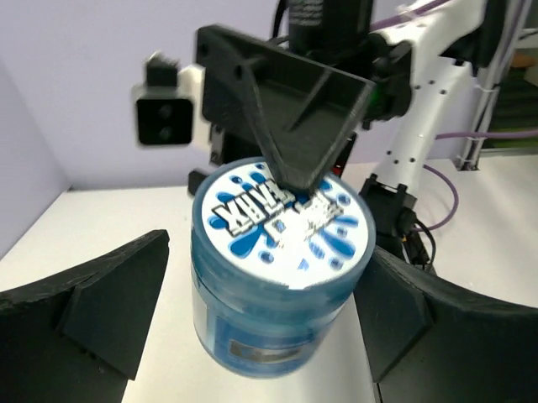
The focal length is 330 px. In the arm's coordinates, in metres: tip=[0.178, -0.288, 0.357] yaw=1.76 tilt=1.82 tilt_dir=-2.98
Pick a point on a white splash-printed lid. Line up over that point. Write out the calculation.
White splash-printed lid: pixel (296, 241)
Going straight down, the gripper lands at: (255, 241)
Offset right in the picture: about 0.018 m
Offset up in the picture: about -0.033 m
Picture right, in the arm's axes = (cos(yaw), sin(yaw)) = (cos(1.76), sin(1.76)) = (-0.188, 0.982)
Picture up, in the arm's axes = (-sin(yaw), cos(yaw)) = (-0.982, -0.188)
Move = offset right * picture right + offset up * picture up = 0.018 * (-0.188, 0.982) + (-0.033) * (-0.982, -0.188) = (0.029, 0.024) m
New position = tip + move = (0.178, -0.288) + (0.029, 0.024) = (0.207, -0.264) m
Distance to move = sqrt(0.029^2 + 0.024^2) = 0.038 m
Lined up already (within 0.02 m)? 0.038 >= 0.02, so no
